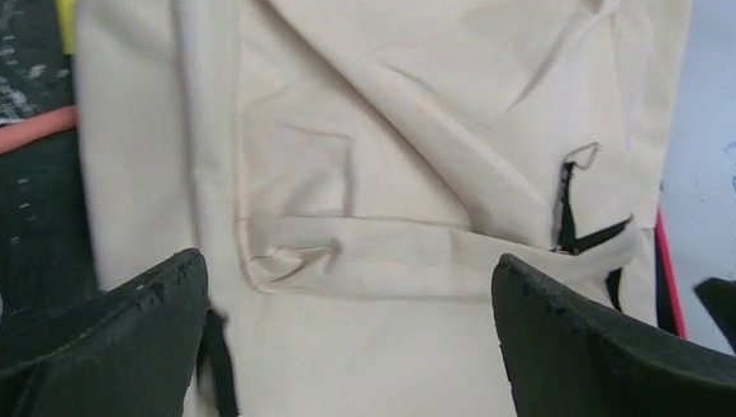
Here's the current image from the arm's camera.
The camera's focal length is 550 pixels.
Operator: Let me know the depth of pixel (203, 44). I need it in centimeters. A rough figure will do. Leave out the unit.
Robot: 24
Operator: What's the camera-distance offset of pixel (194, 231) beyond pixel (177, 363) (centimeters)? A rough figure will do. Leave out the unit.
Robot: 13
Operator: If you stretched a string from pixel (194, 231) straight to pixel (203, 44), how long would it be (centimeters)? A rough figure will do. Leave out the unit.
Robot: 9
